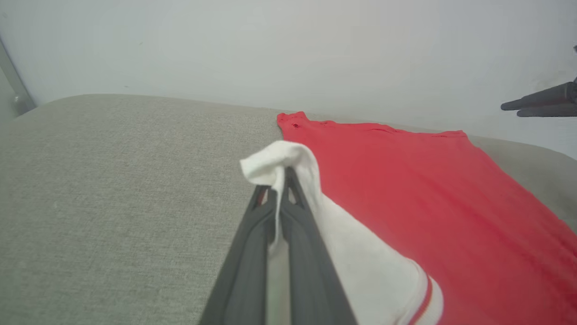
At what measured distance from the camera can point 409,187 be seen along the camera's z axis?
27.3 centimetres

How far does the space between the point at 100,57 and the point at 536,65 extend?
1.100m

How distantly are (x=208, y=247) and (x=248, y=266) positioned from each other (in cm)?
14.3

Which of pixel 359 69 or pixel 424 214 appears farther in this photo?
pixel 359 69

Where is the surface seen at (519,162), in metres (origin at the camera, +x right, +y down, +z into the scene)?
(0.414, 0.000, 0.387)

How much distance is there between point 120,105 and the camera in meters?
0.359

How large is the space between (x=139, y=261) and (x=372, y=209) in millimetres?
214

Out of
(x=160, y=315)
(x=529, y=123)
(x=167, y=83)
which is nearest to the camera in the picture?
(x=160, y=315)

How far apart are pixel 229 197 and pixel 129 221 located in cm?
8.6

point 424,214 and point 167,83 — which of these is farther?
point 167,83

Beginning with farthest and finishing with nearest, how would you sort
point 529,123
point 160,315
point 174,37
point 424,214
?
1. point 529,123
2. point 174,37
3. point 424,214
4. point 160,315

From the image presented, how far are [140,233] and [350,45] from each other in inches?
20.99

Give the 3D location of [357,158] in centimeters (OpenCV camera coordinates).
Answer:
(9.4, -0.5, 30.7)

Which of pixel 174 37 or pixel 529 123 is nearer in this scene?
pixel 174 37

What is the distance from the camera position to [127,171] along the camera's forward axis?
0.239m

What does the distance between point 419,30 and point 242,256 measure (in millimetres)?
625

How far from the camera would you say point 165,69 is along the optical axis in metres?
0.543

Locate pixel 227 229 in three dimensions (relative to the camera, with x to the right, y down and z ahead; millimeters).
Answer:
(-54, 59, 201)

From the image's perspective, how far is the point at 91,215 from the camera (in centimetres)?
19.5

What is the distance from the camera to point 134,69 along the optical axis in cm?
54.3

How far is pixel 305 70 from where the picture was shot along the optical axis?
0.546m

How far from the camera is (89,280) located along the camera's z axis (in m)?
0.157

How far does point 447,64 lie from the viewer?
1.781ft
